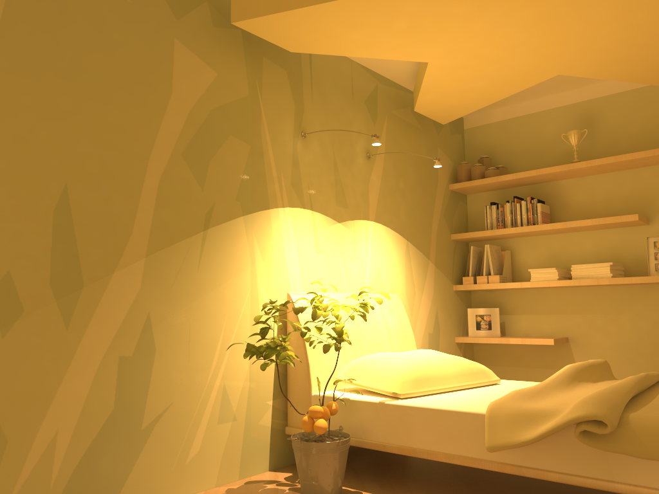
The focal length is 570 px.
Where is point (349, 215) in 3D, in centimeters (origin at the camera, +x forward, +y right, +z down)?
(352, 12, -19)

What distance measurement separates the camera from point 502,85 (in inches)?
138

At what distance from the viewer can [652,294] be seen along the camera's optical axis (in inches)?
150

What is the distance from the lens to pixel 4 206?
2014 millimetres

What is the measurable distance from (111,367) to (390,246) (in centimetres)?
209

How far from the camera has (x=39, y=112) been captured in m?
2.13

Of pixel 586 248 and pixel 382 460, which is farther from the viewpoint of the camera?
pixel 586 248

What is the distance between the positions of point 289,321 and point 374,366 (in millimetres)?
741

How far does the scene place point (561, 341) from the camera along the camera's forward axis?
13.2ft

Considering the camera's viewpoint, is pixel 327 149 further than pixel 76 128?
Yes

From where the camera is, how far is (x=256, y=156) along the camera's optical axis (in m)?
2.96

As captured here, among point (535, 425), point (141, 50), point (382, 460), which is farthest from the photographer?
point (382, 460)

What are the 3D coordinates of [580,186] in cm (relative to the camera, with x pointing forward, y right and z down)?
(417, 184, -44)

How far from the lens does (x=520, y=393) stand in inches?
89.3

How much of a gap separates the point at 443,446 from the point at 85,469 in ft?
4.59

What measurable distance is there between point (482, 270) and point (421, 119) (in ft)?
4.14

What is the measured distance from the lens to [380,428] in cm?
254

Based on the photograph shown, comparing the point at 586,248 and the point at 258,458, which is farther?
the point at 586,248

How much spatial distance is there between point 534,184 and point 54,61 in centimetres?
344

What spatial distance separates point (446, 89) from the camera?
3564mm

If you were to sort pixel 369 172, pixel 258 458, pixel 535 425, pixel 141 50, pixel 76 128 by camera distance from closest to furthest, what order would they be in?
pixel 535 425 < pixel 76 128 < pixel 141 50 < pixel 258 458 < pixel 369 172

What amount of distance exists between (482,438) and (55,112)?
81.6 inches

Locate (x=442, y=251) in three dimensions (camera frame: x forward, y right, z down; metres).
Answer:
(4.37, 0.86, 0.04)
